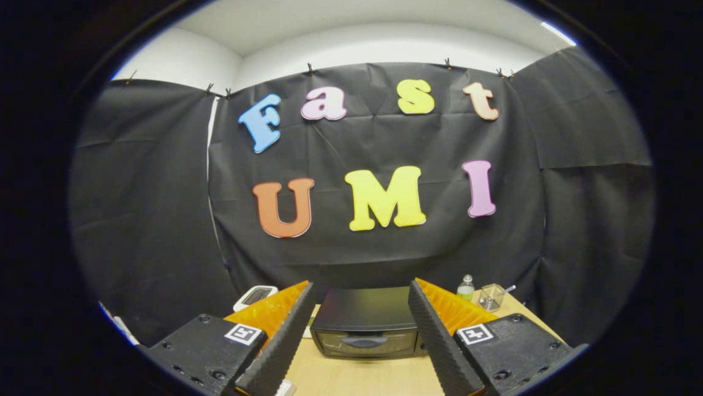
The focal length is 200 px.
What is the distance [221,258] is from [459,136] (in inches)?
57.29

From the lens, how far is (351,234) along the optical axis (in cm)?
88.1

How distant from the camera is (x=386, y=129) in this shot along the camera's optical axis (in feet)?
2.935

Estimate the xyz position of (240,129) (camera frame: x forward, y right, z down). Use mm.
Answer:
(938, -639, -455)

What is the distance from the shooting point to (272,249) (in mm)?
885

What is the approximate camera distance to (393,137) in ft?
2.922

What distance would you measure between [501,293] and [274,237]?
1034 mm

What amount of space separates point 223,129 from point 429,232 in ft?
4.282

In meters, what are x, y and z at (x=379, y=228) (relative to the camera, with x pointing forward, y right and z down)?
(0.876, 0.124, 0.157)

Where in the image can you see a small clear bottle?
(466, 287)

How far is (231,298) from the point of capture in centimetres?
82.9

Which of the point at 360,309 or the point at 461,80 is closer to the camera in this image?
the point at 360,309

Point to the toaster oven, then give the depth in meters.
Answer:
[366, 324], 0.409 meters

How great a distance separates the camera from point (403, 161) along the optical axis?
2.904 feet

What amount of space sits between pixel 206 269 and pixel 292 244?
1.696 feet

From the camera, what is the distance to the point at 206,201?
0.842 meters

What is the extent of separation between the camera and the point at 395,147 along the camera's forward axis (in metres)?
0.888

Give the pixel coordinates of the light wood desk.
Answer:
(364, 388)

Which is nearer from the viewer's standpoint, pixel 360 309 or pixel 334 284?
pixel 360 309

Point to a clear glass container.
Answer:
(491, 297)

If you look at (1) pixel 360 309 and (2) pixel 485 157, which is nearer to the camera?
(1) pixel 360 309
